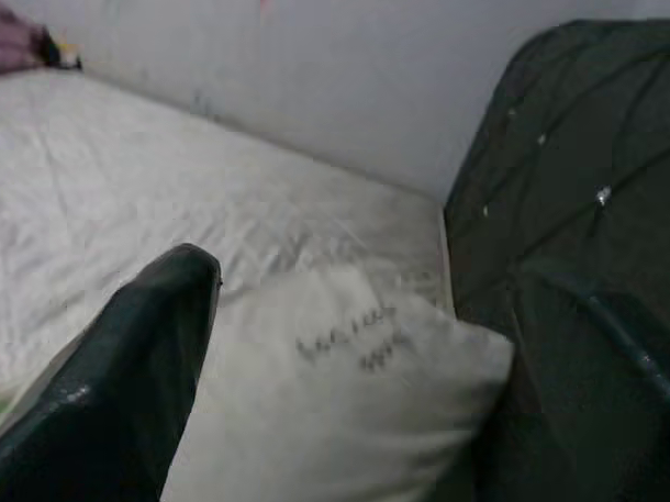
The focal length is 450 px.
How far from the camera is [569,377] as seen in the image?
0.264 ft

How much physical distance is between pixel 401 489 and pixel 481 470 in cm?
19.7

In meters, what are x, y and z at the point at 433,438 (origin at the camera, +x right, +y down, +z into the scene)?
(0.096, 0.184, 0.437)

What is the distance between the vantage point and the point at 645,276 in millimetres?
382

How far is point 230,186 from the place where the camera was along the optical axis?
1.051m

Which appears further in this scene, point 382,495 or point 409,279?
point 409,279

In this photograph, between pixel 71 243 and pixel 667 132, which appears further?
pixel 71 243

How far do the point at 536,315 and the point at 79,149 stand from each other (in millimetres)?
1102

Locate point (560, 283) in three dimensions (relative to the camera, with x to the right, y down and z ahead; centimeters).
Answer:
(4.2, 0.6, 8.2)

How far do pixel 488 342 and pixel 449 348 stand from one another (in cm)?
7.0

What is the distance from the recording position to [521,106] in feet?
2.959

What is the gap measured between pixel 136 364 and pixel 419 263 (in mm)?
964

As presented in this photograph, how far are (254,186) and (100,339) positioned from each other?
105.3 cm

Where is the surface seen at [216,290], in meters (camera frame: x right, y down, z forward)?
(-0.027, 0.009, 0.102)

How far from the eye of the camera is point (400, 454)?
400 millimetres

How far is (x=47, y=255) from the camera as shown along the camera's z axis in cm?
67.8

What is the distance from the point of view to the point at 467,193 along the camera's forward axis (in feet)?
3.586

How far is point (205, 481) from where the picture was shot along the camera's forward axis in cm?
30.9

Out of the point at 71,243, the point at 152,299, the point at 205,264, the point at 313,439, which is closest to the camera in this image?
the point at 152,299

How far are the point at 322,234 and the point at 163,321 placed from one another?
917mm

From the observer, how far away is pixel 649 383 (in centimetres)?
6.2

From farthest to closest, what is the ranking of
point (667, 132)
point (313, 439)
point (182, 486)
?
point (667, 132) → point (313, 439) → point (182, 486)

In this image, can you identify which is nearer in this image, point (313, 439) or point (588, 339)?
point (588, 339)
